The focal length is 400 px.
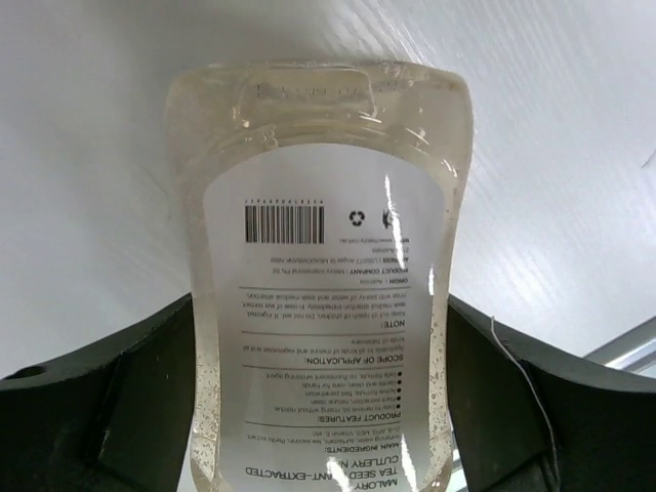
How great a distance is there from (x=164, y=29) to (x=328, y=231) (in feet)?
0.30

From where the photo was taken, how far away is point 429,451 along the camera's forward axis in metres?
0.12

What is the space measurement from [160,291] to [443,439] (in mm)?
131

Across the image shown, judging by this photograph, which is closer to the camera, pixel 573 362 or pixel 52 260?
pixel 573 362

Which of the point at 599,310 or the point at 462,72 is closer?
the point at 462,72

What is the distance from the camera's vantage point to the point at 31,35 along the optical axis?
0.13m

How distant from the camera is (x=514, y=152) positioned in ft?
0.53

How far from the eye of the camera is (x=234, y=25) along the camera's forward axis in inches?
5.30

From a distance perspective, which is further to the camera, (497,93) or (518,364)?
(497,93)

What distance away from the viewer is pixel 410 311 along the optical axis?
11.4 centimetres

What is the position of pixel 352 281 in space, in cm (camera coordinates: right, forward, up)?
(0.6, 10.9, -0.9)

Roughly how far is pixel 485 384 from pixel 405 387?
0.03 m

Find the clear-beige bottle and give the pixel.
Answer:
(323, 256)

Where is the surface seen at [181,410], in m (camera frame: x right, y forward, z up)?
(-0.044, 0.117, -0.048)

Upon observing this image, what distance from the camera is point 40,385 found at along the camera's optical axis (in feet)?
0.21

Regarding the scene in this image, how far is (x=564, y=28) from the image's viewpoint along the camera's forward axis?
0.14 meters

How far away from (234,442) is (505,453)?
0.247ft

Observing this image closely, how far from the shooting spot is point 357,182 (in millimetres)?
107
